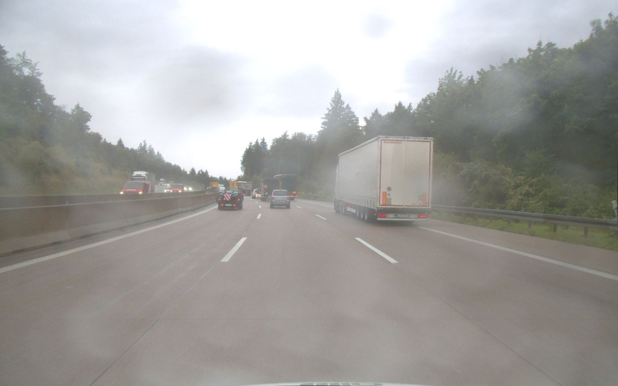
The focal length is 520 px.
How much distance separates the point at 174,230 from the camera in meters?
20.1

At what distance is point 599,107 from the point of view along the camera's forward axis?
117 ft

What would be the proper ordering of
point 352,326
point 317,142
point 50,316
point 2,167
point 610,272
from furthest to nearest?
point 2,167 → point 317,142 → point 610,272 → point 50,316 → point 352,326

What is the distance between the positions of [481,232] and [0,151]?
70.9m

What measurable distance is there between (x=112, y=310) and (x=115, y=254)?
249 inches

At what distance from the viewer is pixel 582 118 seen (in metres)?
36.9

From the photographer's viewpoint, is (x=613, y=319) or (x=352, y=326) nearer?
(x=352, y=326)

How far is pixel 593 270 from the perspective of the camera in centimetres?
1059

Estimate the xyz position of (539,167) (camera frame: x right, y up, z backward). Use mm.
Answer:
(18150, 1695, -41848)

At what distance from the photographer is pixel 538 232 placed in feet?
64.0

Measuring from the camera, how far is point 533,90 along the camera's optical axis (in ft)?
164

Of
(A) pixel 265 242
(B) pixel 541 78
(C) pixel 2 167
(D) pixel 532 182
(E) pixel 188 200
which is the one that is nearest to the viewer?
(A) pixel 265 242

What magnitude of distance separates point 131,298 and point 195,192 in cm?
3133

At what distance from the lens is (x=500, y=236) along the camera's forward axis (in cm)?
1845

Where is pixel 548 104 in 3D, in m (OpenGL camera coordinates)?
(22.19, 7.70, -49.16)

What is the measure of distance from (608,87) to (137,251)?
33454 millimetres

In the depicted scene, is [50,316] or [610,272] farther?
[610,272]

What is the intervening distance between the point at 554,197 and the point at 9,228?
27882 millimetres

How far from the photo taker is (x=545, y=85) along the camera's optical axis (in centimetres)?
4701

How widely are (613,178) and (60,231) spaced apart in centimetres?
4039

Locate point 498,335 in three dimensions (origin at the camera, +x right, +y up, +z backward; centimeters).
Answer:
(200, -151, -566)

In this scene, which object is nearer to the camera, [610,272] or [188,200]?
[610,272]

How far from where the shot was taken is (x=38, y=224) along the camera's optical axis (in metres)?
13.8
